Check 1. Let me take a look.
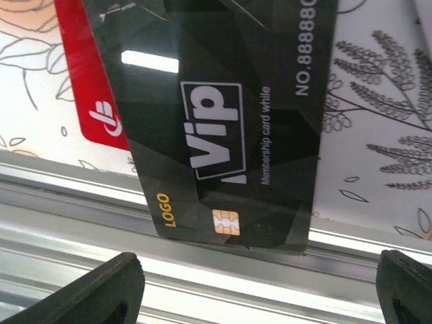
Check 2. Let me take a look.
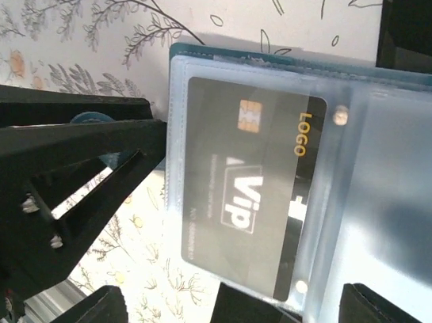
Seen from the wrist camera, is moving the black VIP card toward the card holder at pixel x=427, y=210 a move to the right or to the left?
right

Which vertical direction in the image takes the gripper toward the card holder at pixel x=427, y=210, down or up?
up

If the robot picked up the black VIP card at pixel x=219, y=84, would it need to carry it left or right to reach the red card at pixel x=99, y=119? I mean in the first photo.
left

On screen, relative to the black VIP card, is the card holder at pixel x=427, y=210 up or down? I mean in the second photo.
down

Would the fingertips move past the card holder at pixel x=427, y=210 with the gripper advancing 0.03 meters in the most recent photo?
yep

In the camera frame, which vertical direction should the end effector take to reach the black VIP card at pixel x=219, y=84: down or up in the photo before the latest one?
up

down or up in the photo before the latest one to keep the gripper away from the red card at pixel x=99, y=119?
down

